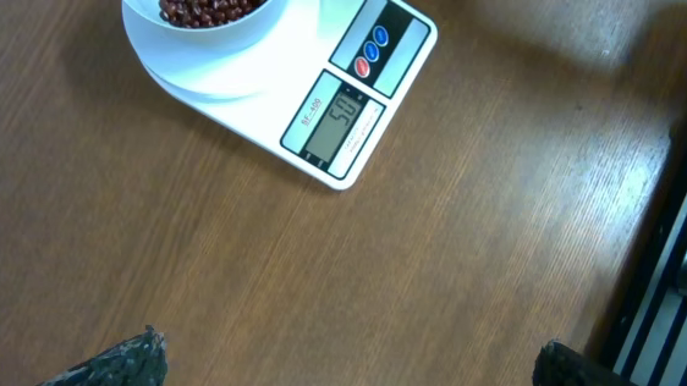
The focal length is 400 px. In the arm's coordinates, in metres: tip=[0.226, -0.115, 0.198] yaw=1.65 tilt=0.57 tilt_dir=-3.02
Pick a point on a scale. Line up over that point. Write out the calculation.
Scale: at (304, 92)
Spot straight below the gripper: (363, 295)
Error right in the picture ≈ -0.044 m
Error up in the picture ≈ 0.150 m
Picture right, in the arm's axes = (cos(yaw), sin(yaw)) = (cos(1.65), sin(1.65)) = (-0.079, 0.997)
Picture up, in the arm's axes = (-sin(yaw), cos(yaw)) = (-0.997, -0.079)
Move = error right × picture right + error up × picture up = -0.044 × (-0.079, 0.997) + 0.150 × (-0.997, -0.079) = (-0.146, -0.056) m
New position = tip + move = (0.226, -0.115) + (-0.146, -0.056) = (0.080, -0.171) m
Length of the move = √((-0.146)² + (-0.056)²) = 0.156 m
Lined up before the move (within 0.02 m)? 0.156 ≥ 0.02, so no
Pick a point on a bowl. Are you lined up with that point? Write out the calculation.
Bowl: at (235, 36)
Spot straight below the gripper: (363, 295)
Error right in the picture ≈ -0.081 m
Error up in the picture ≈ 0.166 m
Picture right, in the arm's axes = (cos(yaw), sin(yaw)) = (cos(1.65), sin(1.65)) = (-0.079, 0.997)
Picture up, in the arm's axes = (-sin(yaw), cos(yaw)) = (-0.997, -0.079)
Move = error right × picture right + error up × picture up = -0.081 × (-0.079, 0.997) + 0.166 × (-0.997, -0.079) = (-0.159, -0.094) m
New position = tip + move = (0.226, -0.115) + (-0.159, -0.094) = (0.067, -0.209) m
Length of the move = √((-0.159)² + (-0.094)²) = 0.185 m
Lined up (within 0.02 m)? 0.185 ≥ 0.02, so no
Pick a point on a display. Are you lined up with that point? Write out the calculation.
Display: at (337, 121)
Spot straight below the gripper: (363, 295)
Error right in the picture ≈ -0.020 m
Error up in the picture ≈ 0.129 m
Picture right, in the arm's axes = (cos(yaw), sin(yaw)) = (cos(1.65), sin(1.65)) = (-0.079, 0.997)
Picture up, in the arm's axes = (-sin(yaw), cos(yaw)) = (-0.997, -0.079)
Move = error right × picture right + error up × picture up = -0.020 × (-0.079, 0.997) + 0.129 × (-0.997, -0.079) = (-0.127, -0.030) m
New position = tip + move = (0.226, -0.115) + (-0.127, -0.030) = (0.099, -0.145) m
Length of the move = √((-0.127)² + (-0.030)²) = 0.130 m
Lined up (within 0.02 m)? 0.130 ≥ 0.02, so no
